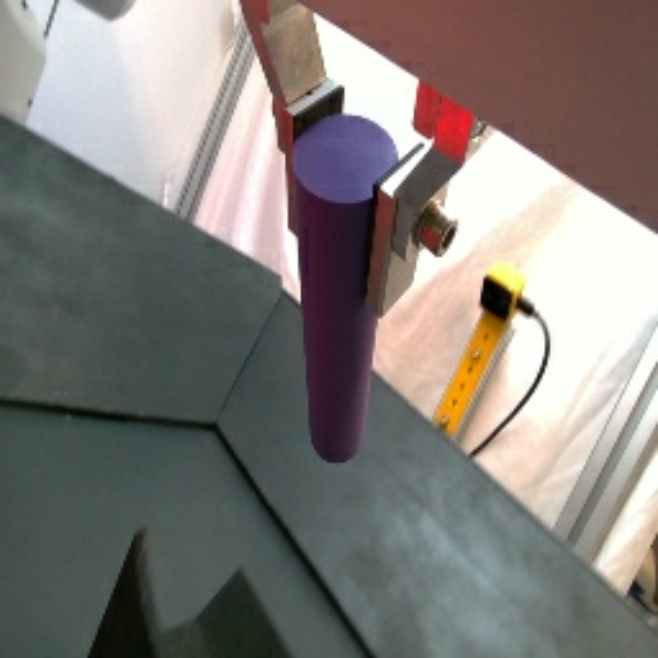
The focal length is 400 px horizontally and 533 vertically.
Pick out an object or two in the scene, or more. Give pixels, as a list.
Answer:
- black cable (548,348)

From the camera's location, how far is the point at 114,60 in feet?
2.80

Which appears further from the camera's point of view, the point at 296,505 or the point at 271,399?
the point at 271,399

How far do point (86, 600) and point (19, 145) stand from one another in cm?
33.0

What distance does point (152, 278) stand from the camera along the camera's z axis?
1.590 feet

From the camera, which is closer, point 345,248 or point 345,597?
point 345,248

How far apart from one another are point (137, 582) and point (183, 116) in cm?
95.5

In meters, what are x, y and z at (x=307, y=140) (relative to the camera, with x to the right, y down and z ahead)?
(-0.004, -0.044, 0.124)

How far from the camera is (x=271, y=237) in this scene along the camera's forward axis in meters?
0.88

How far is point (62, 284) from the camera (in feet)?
1.31

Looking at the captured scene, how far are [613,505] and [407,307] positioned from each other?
320mm

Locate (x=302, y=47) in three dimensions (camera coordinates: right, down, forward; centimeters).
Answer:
(-0.6, -6.2, 11.6)

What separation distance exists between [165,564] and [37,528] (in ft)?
0.30

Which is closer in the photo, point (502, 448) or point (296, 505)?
point (296, 505)

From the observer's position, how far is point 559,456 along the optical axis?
19.95 inches

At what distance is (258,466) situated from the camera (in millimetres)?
485

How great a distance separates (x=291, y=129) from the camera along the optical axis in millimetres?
124

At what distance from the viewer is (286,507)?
0.45 metres
